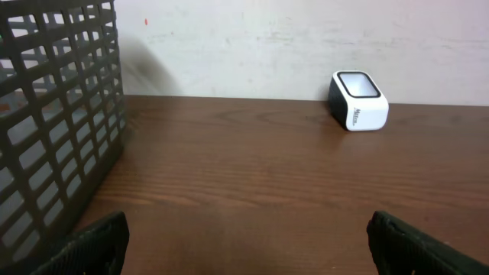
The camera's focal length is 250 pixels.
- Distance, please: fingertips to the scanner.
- around 0.435m
